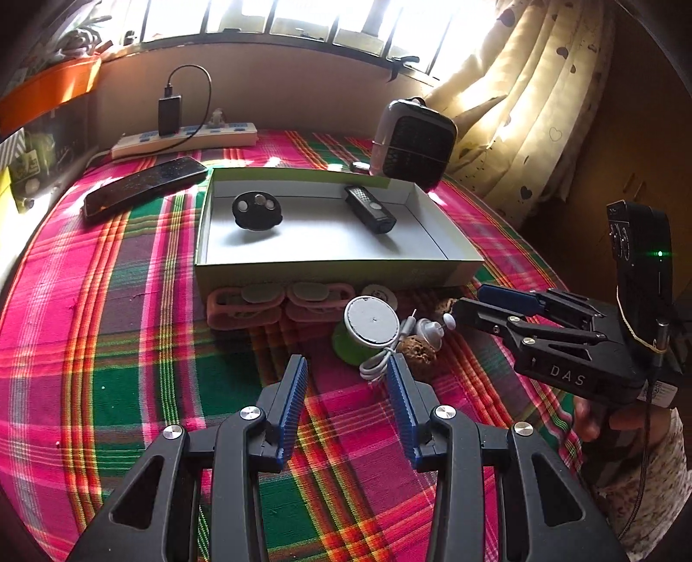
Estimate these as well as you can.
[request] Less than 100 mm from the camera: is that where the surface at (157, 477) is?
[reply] Yep.
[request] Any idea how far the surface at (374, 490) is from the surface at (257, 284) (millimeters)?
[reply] 137
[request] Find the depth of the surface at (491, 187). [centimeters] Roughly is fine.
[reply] 70
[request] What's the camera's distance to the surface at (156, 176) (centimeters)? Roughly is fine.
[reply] 23
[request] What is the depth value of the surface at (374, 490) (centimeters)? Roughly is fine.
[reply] 11
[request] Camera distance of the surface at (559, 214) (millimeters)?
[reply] 751
